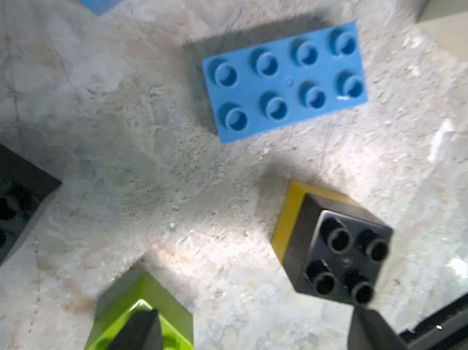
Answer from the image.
i need the depth for the lime green square brick at (145, 296)
[A] 14cm
[B] 8cm
[C] 5cm
[A] 14cm

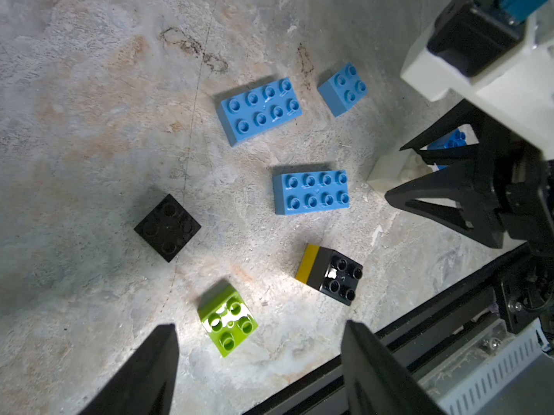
i need the depth for the long blue brick at (264, 108)
[A] 21cm
[B] 75cm
[C] 40cm
[A] 21cm

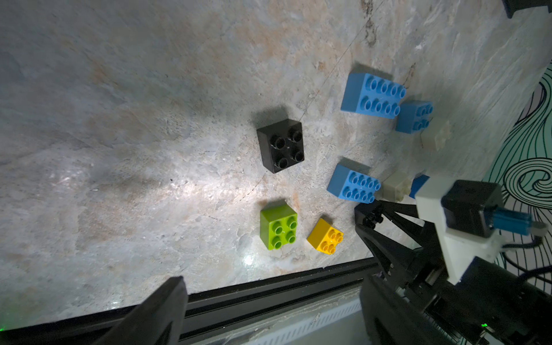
i need the depth for the long blue brick at (353, 186)
[A] 11cm
[B] 79cm
[C] 22cm
[D] 41cm
[C] 22cm

